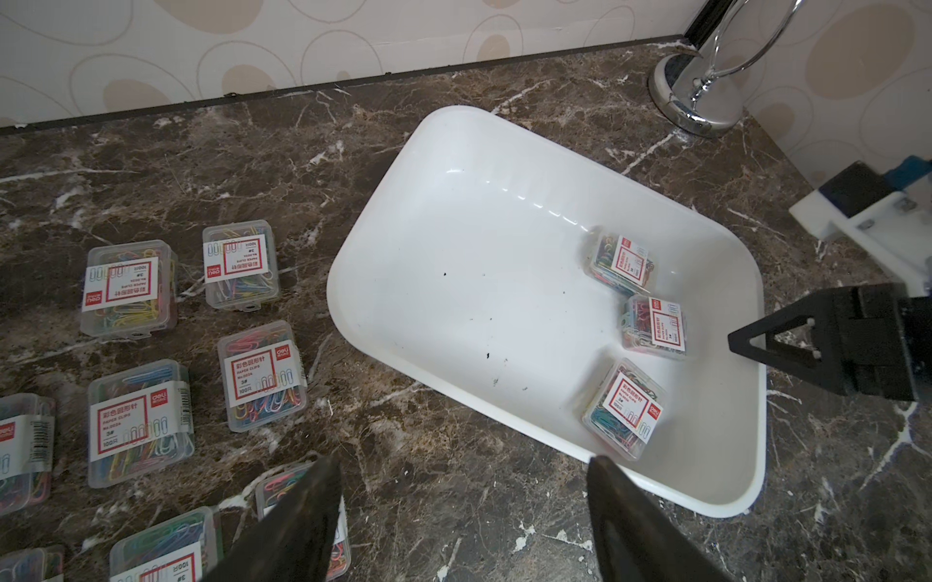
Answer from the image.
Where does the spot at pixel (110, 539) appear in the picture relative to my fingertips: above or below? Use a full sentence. In the picture, the spot at pixel (110, 539) is below the fingertips.
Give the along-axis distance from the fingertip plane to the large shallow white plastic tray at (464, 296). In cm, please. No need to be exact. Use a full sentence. Depth-wise, along the approach, the large shallow white plastic tray at (464, 296) lies in front of the fingers by 22 cm.
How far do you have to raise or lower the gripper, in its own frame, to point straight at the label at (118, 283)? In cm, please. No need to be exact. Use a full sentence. The TCP, moving up or down in the gripper's frame to center on the label at (118, 283), needs to go 2 cm down.
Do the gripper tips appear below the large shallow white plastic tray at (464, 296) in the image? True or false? True.
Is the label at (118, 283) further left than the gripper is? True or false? True.
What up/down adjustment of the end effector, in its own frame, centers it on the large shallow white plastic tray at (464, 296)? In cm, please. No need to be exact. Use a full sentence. The TCP, moving up or down in the gripper frame to center on the large shallow white plastic tray at (464, 296), needs to go 6 cm down.
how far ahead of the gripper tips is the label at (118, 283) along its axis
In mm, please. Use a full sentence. Only counting the approach direction, the label at (118, 283) is forward of the fingertip plane by 165 mm.
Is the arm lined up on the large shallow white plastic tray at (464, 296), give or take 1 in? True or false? False.
